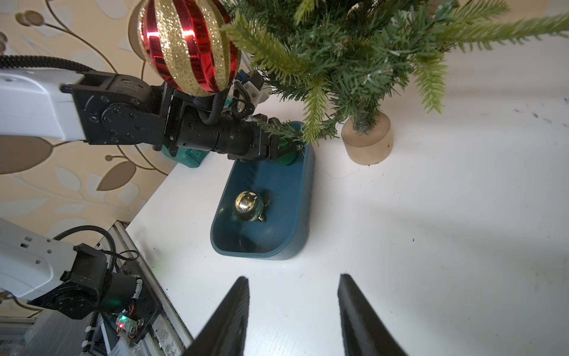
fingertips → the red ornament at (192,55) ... 165 millimetres
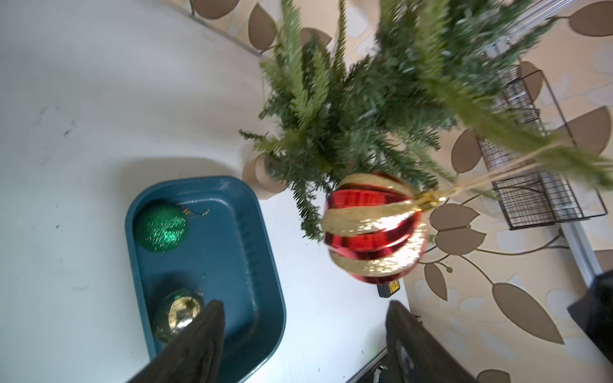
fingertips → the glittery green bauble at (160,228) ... 234 millimetres
